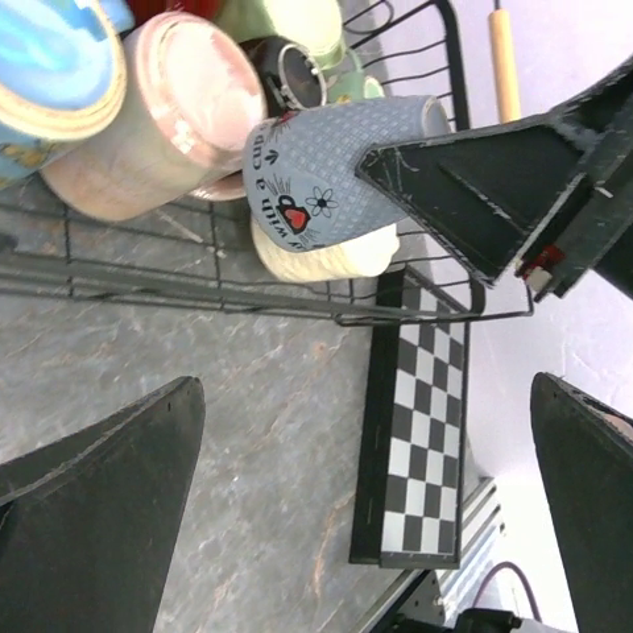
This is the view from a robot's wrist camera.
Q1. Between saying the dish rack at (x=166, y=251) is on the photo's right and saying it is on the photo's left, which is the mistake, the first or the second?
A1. the first

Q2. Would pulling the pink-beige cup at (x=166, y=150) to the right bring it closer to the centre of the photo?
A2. yes

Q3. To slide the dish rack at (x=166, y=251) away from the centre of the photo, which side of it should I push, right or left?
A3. right

